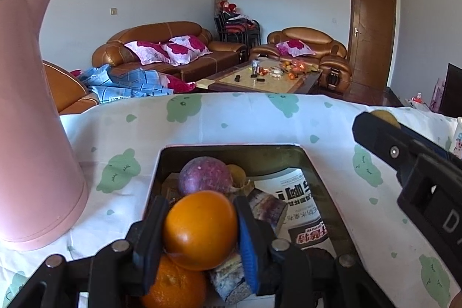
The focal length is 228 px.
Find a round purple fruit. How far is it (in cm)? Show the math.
Pixel: (205, 176)
Edges: (178, 177), (231, 174)
Span in the image = √((231 − 178)² + (177 − 174)²) = 53 px
True span ≈ 4.7 cm
Depth = focal length × true span / span in the image = 228 × 4.7 / 53 = 20.2 cm
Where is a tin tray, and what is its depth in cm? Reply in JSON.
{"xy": [153, 185], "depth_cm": 18.6}
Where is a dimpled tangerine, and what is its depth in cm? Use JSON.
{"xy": [176, 289], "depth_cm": 11.3}
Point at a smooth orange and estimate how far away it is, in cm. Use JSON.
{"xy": [200, 229], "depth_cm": 9.1}
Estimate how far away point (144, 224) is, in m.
0.09
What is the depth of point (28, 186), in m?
0.15
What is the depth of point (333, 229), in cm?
15.5
